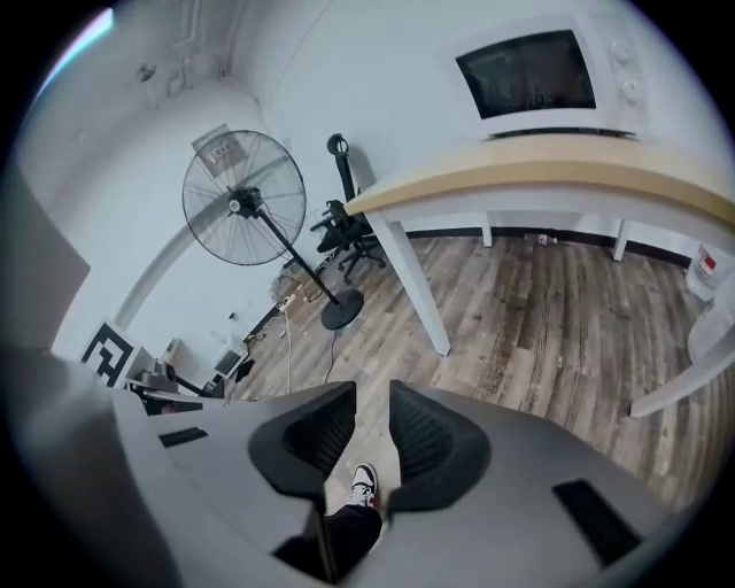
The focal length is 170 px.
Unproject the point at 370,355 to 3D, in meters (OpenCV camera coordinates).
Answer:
(0.008, 0.362, 1.123)

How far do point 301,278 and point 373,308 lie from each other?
4.368ft

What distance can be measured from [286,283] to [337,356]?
55.48 inches

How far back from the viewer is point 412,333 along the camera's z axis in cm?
107.8

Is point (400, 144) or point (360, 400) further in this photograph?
point (400, 144)

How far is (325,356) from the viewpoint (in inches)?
52.39

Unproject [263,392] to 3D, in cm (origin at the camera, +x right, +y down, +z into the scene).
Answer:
(-99.5, 86.8, 141.0)

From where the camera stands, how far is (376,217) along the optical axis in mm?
399

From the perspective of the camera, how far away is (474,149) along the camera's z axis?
274 millimetres

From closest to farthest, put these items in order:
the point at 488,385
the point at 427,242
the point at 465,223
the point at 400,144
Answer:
the point at 488,385
the point at 400,144
the point at 465,223
the point at 427,242

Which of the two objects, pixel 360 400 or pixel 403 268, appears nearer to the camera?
pixel 403 268

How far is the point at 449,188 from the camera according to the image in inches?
8.44

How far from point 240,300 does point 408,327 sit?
2.305 meters

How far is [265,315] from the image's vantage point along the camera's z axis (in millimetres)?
2426

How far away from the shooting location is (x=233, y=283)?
2.053 m

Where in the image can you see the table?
[551, 173]

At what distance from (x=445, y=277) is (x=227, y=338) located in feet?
9.203

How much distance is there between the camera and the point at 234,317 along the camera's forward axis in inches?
84.11
